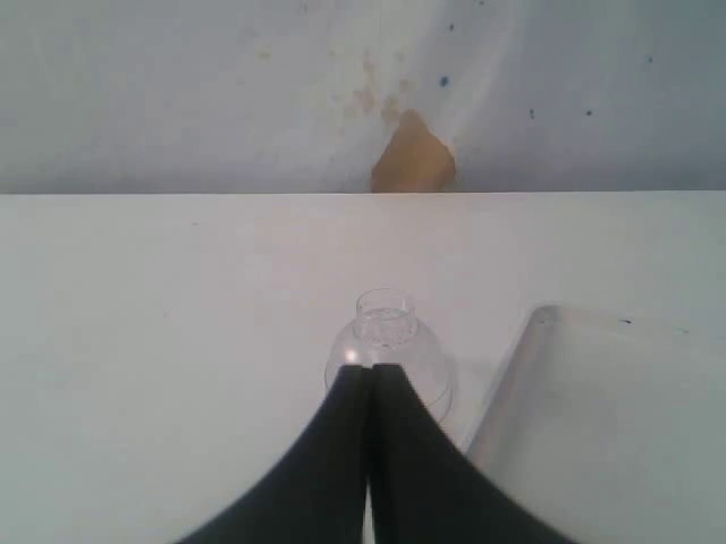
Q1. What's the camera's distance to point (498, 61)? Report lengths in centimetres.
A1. 66 centimetres.

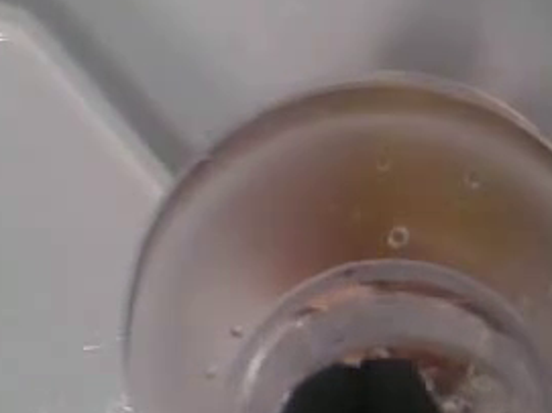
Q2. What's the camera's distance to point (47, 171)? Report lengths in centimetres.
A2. 35 centimetres.

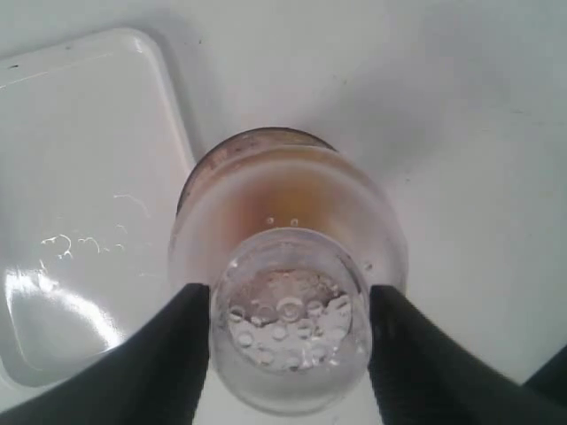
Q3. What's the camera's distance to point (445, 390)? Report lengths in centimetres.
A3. 7 centimetres.

